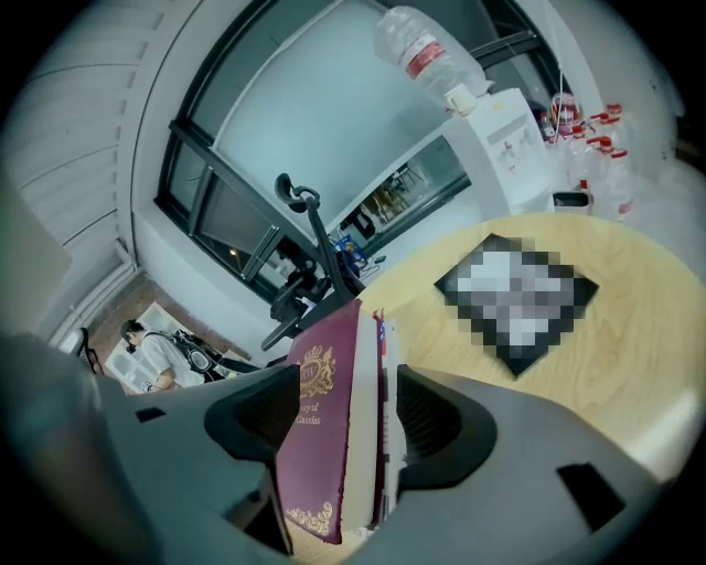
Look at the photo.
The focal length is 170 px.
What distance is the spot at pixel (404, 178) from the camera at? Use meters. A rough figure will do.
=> Roughly 1.13 metres from the viewpoint.
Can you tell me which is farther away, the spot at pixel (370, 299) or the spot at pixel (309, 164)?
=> The spot at pixel (309, 164) is further.
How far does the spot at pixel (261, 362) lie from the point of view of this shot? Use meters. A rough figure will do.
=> The spot at pixel (261, 362) sits about 2.27 metres away.
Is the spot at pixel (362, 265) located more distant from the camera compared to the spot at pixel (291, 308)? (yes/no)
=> No
